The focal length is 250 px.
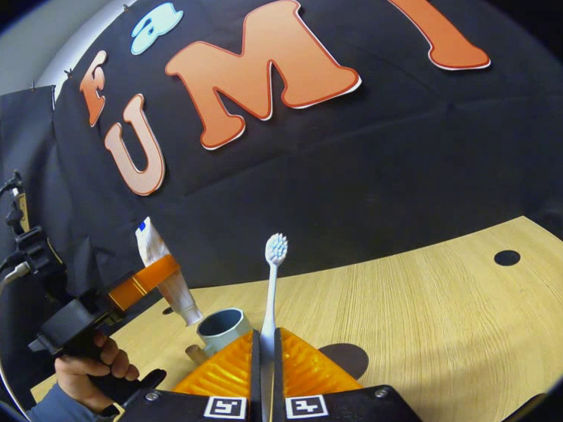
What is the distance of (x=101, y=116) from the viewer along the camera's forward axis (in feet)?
1.99

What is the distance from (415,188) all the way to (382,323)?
279 millimetres

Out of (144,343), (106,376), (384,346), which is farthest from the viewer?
(144,343)

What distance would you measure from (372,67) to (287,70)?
0.16 m

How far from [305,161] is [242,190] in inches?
6.36

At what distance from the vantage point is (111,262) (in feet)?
2.60

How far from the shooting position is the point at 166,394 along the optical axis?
55 mm

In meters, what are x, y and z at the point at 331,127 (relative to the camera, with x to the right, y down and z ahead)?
(0.093, -0.173, 0.409)

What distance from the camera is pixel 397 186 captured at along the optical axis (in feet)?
1.36

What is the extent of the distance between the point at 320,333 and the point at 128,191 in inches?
28.83

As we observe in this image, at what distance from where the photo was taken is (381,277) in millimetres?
397

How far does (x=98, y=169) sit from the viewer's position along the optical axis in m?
0.70

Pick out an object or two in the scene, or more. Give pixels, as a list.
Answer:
- cup (223, 329)
- toothbrush (271, 289)

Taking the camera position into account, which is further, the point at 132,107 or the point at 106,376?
the point at 132,107

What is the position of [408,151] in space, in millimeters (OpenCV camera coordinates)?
(229, -124, 380)

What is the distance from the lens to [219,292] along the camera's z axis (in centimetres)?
61.1

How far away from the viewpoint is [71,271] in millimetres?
700

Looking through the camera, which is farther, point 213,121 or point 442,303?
point 213,121
